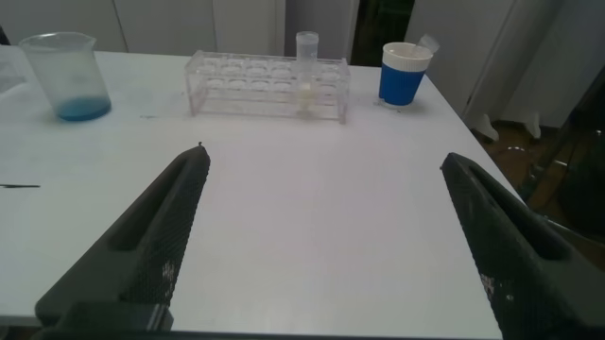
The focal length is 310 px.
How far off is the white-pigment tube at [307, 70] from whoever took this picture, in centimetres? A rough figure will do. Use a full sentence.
In this image, the depth of the white-pigment tube at [307, 70] is roughly 46 cm.
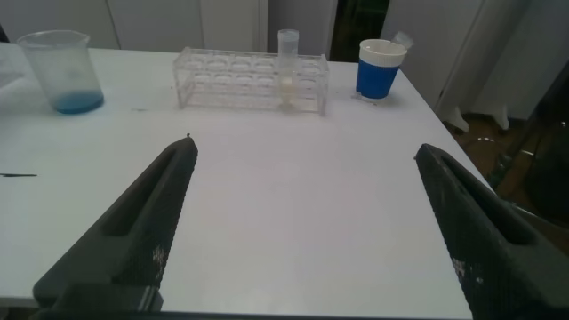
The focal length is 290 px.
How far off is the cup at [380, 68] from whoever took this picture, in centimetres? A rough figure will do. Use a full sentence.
In this image, the depth of the cup at [380, 68] is roughly 47 cm.
